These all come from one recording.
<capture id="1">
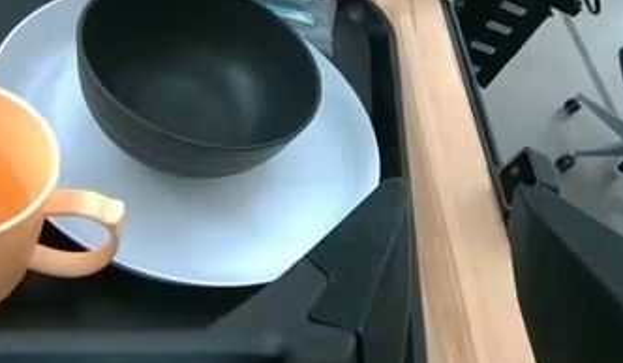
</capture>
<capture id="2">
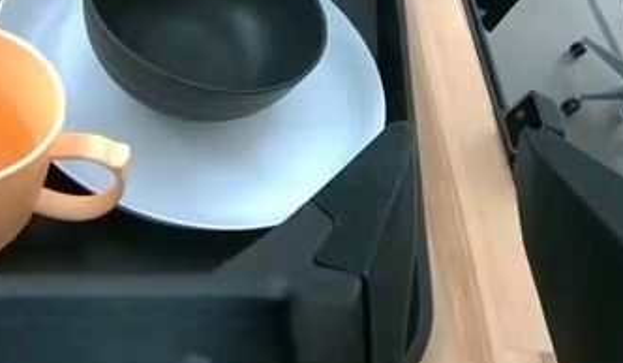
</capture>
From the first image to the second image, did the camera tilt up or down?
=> Down
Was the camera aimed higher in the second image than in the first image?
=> No
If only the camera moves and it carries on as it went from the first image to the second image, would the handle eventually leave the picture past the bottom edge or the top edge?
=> The top edge
